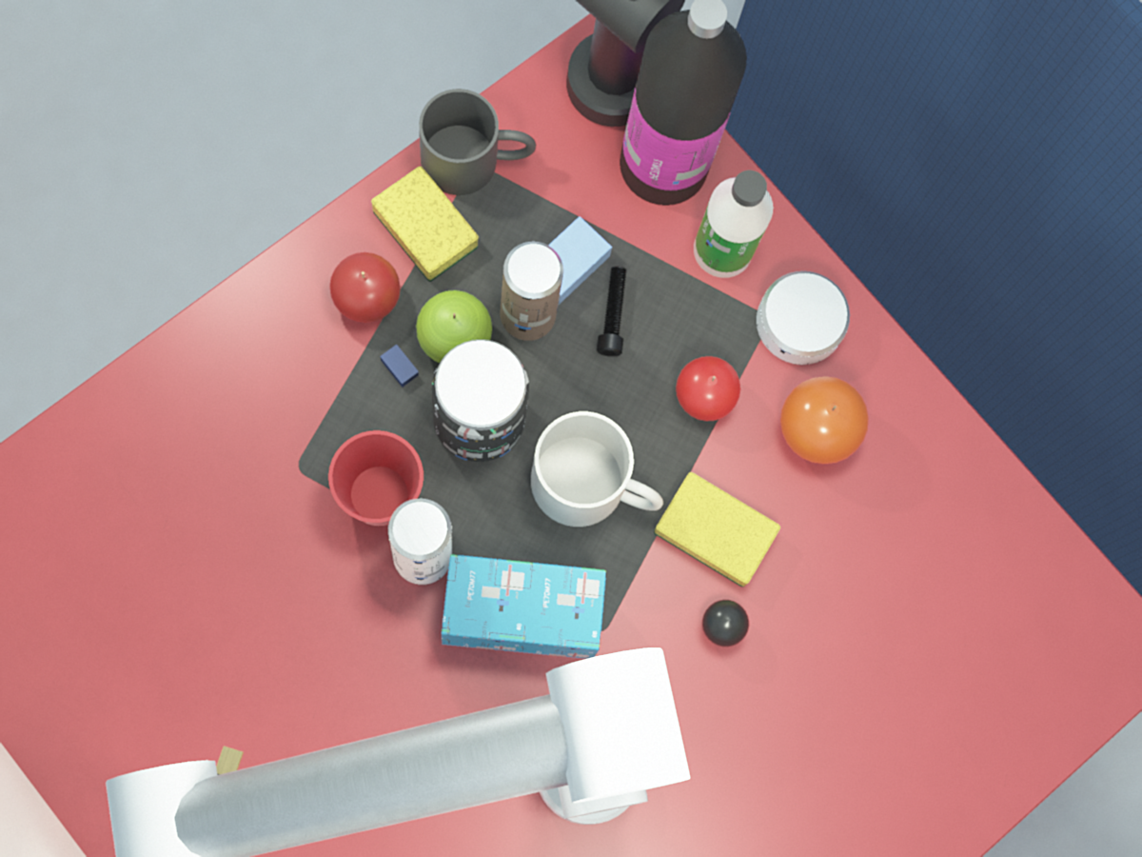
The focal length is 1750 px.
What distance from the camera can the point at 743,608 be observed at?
158.4 centimetres

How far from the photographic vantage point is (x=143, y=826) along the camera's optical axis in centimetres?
111.3

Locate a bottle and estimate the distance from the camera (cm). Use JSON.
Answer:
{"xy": [733, 225], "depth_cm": 157.6}

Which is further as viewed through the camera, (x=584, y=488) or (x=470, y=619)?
(x=584, y=488)

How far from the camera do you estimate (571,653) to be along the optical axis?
1567 mm

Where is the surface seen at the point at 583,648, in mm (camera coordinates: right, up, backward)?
(11, -192, -1529)

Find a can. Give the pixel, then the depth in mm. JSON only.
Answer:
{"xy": [421, 541], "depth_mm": 1474}

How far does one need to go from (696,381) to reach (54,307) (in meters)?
1.12

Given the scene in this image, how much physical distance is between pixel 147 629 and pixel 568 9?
4.247ft

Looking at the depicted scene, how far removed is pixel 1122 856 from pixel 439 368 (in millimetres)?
1280

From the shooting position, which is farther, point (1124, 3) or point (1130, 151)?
point (1130, 151)

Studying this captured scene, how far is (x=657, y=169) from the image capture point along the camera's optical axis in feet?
5.35

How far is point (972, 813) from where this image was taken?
62.26 inches

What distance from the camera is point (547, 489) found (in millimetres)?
1542

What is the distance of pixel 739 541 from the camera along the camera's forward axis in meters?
1.60

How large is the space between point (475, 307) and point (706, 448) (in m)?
0.26

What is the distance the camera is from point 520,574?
1538mm

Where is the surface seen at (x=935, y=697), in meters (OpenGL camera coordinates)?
(0.334, -0.246, -1.605)
